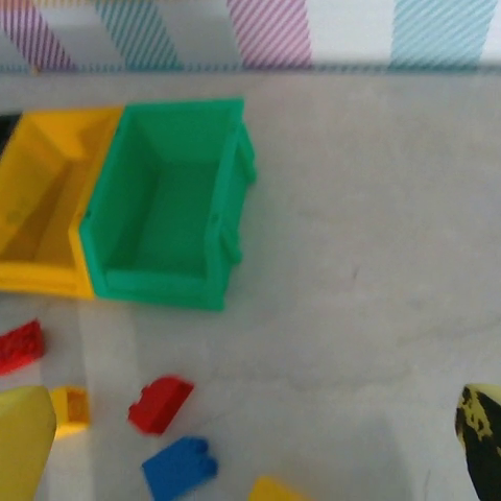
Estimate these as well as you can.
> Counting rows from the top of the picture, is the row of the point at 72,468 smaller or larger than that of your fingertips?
The row number is larger for the point at 72,468.
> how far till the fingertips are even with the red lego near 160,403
Close to 0.158 m.
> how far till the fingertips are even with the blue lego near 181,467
Close to 0.121 m.
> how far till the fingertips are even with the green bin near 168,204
Close to 0.335 m.
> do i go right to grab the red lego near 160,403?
Nope.
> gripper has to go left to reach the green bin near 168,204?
Yep.
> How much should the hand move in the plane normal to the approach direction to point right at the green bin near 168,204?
It's 0.085 m to the left and 0.071 m down.
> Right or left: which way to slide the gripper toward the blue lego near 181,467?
Left, I think.
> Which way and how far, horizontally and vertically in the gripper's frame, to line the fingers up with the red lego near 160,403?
To line the gripper up with the red lego near 160,403 in its own frame, it should move 0.068 m to the left and 0.166 m down.
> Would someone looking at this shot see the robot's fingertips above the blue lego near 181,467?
Yep.
